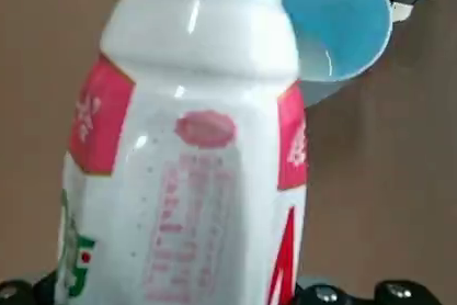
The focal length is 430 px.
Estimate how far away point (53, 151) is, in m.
0.288
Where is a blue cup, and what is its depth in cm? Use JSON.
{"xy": [338, 4], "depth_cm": 25.9}
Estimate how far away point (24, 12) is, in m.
0.321
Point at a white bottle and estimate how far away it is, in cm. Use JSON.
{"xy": [184, 199], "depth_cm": 8.5}
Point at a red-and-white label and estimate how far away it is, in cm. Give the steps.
Position in the image: (106, 90)
Edges: (85, 172), (113, 63)
Apparent span = sqrt((113 - 85)**2 + (172 - 63)**2) = 113 px
Actual span ~ 2.3 cm
Distance from the camera = focal length * actual span / apparent span = 430 * 2.3 / 113 = 8.8 cm
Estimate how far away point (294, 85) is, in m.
0.095
